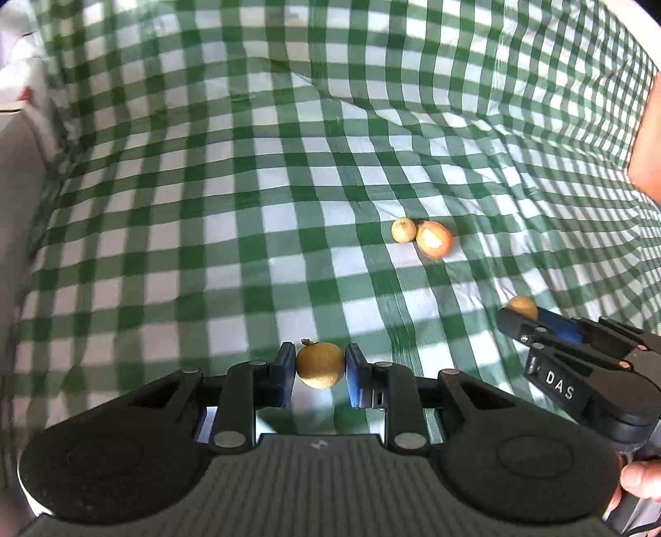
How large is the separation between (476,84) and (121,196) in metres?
0.566

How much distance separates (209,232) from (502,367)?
322 mm

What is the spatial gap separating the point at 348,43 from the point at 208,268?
364 mm

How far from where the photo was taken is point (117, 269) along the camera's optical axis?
0.836ft

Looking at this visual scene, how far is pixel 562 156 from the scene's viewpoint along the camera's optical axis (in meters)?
0.450

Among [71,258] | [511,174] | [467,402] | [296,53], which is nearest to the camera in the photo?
[467,402]

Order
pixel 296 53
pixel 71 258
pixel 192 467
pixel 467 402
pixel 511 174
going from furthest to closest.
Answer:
pixel 511 174
pixel 296 53
pixel 71 258
pixel 467 402
pixel 192 467

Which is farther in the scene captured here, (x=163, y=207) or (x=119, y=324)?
(x=163, y=207)

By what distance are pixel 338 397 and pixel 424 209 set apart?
0.229 m

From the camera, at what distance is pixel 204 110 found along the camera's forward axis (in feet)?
1.171

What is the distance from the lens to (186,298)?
25.5 cm

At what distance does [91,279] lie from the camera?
0.244 metres

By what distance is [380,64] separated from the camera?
378mm

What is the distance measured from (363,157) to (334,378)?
31.1 centimetres

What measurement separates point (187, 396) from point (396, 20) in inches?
19.75

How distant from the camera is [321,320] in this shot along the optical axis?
0.870 feet

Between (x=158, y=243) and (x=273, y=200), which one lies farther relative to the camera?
(x=273, y=200)

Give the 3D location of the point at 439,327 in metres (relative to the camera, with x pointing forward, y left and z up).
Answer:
(0.274, -0.112, -0.050)

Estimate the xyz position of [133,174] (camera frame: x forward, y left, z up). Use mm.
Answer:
(312, 231, 124)

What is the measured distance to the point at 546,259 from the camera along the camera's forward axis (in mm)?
331

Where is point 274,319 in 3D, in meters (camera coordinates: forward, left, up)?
(0.260, 0.040, -0.037)

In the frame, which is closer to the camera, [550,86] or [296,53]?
[296,53]

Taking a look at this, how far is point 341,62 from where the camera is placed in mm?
366
